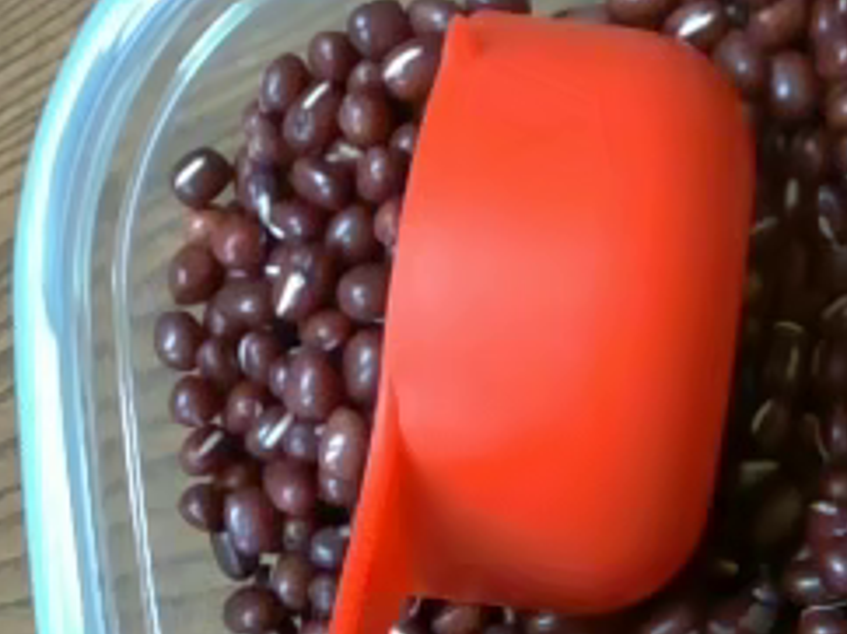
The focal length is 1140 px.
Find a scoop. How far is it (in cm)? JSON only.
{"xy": [568, 246], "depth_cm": 9.8}
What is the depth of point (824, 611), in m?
0.115
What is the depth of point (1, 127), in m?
0.268
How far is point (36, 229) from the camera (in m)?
0.132
